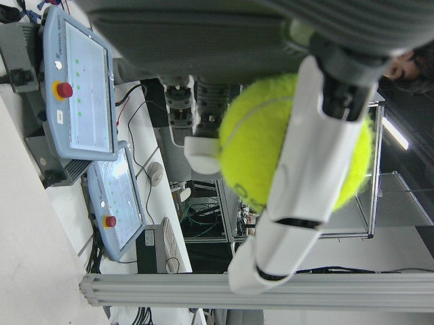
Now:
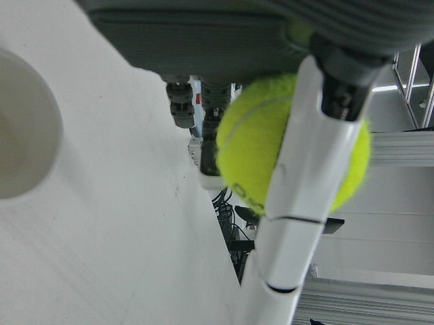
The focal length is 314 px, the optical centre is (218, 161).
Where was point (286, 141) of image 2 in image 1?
moved
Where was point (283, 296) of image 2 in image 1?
moved
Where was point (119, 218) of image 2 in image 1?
out of view
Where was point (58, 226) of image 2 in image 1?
out of view
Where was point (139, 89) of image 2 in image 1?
[3, 241]
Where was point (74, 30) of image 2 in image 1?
out of view
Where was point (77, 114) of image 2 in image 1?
out of view
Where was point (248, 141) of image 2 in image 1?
moved
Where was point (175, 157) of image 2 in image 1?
[57, 303]
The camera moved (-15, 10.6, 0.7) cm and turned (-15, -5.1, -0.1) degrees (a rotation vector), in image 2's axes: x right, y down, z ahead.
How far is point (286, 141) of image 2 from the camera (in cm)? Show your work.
Same point in image 1: it moved, so can't triangulate
Depth by eye ≈ 9.2 cm
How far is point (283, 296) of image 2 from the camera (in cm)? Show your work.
Same point in image 1: it moved, so can't triangulate
Depth by eye ≈ 11.3 cm
